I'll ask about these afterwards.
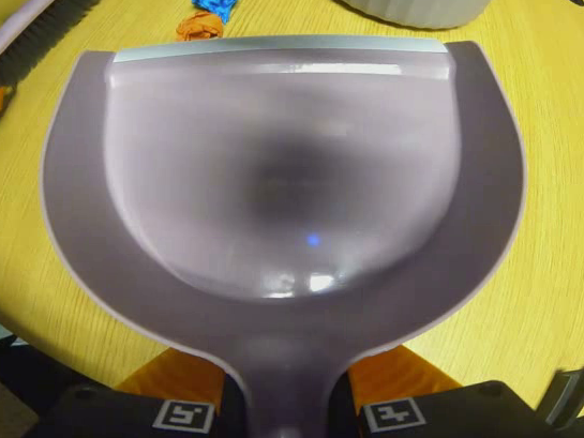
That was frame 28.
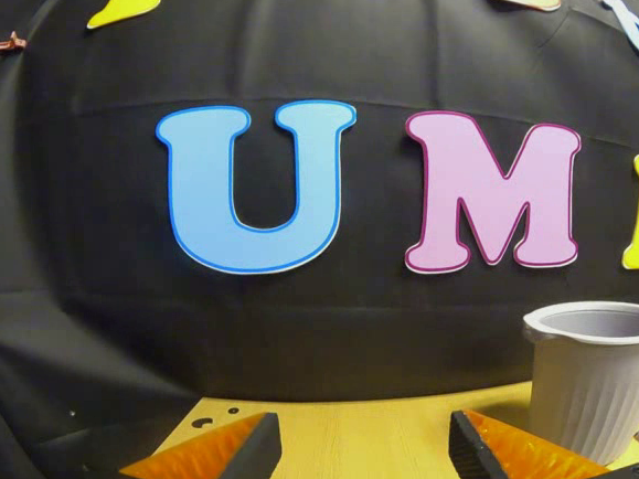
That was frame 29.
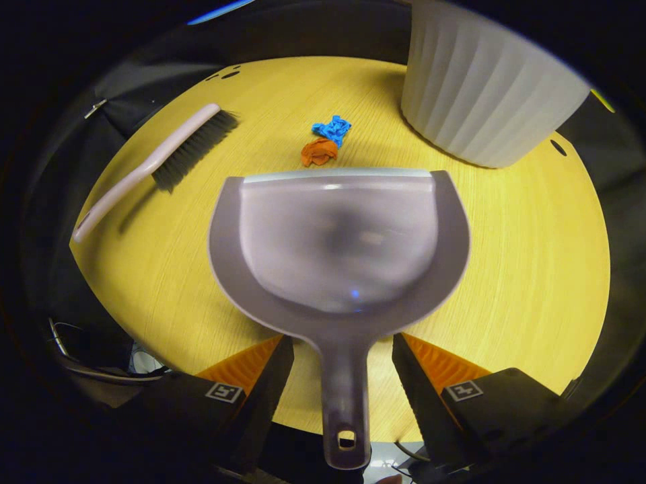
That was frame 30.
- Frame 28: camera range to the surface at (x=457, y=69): 5.9 in.
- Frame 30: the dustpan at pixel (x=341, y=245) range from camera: 6.7 in.
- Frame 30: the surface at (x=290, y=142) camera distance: 8.6 in.
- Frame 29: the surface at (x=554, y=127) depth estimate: 21.2 in.
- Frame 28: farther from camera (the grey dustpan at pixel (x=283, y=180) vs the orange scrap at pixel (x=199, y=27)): The orange scrap.
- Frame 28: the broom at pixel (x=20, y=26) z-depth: 6.9 in.
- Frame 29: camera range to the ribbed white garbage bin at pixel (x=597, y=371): 11.1 in.
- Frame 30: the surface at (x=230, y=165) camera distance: 8.5 in.
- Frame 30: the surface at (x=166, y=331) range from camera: 6.4 in.
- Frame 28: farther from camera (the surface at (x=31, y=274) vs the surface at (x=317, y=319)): The surface at (x=31, y=274).
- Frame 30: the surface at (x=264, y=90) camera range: 11.2 in.
